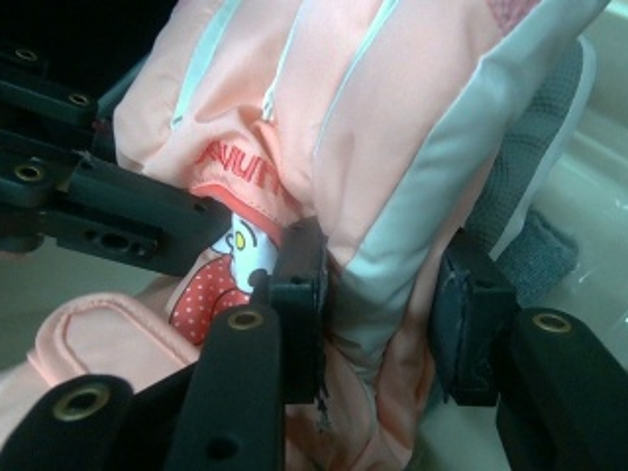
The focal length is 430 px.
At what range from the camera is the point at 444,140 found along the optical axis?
0.069 meters

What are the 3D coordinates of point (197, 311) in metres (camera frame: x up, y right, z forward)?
(-0.016, -0.025, 0.093)

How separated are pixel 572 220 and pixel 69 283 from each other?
0.218 metres

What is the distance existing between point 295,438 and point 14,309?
0.523 feet

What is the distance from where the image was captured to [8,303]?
182 millimetres

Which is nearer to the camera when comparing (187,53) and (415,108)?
(415,108)

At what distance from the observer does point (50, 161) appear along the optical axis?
0.281 feet

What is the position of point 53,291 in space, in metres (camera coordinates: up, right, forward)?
(-0.025, -0.115, 0.193)

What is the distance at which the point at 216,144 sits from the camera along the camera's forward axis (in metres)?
0.094

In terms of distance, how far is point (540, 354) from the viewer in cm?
6.0

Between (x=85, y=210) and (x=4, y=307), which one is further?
(x=4, y=307)

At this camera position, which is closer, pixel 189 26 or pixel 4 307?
pixel 189 26

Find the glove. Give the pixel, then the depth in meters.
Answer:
(377, 256), 0.080 meters

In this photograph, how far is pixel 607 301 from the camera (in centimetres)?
15.3

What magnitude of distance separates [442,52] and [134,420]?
0.069 m

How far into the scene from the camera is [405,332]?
9.0 centimetres

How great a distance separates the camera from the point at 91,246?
0.291 ft

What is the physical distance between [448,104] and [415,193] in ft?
0.051
